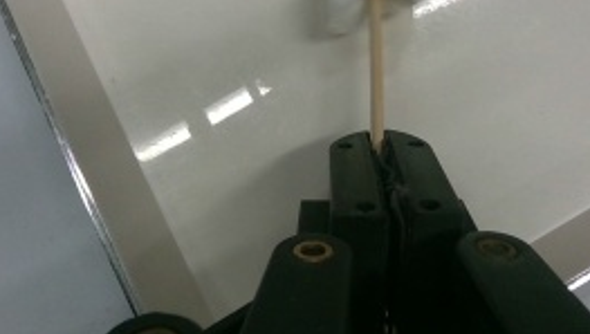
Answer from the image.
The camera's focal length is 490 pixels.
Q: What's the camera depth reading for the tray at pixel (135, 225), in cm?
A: 10.9 cm
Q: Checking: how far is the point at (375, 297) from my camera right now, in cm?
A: 7.7 cm
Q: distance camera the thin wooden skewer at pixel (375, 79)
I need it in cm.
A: 11.1 cm
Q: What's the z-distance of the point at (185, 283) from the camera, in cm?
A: 11.1 cm
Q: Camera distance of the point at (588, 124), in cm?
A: 11.3 cm
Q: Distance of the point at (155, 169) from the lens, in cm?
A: 11.9 cm
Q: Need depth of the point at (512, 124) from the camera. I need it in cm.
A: 11.4 cm
